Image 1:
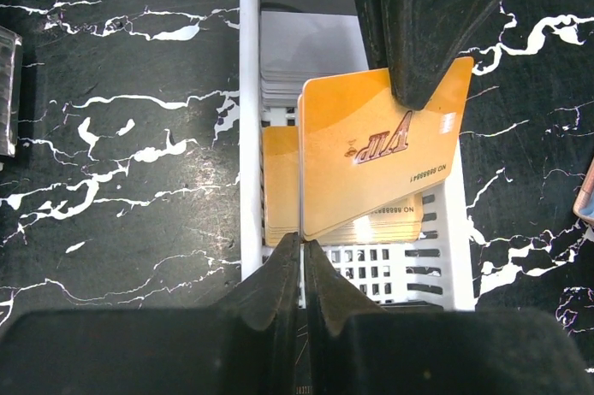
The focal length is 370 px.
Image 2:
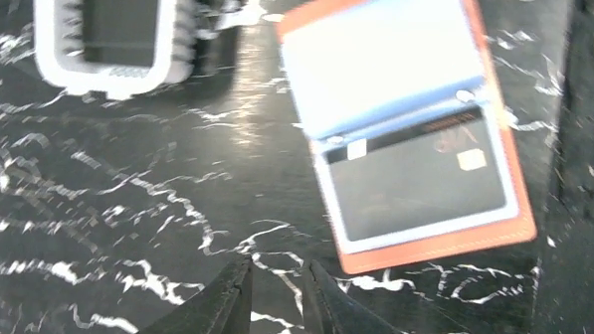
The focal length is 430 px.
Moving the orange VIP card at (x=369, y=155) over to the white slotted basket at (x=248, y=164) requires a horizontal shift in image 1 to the left.
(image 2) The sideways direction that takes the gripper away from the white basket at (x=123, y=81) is right.
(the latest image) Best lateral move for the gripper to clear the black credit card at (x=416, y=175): left.
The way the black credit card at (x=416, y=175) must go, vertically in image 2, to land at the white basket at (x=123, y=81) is up.
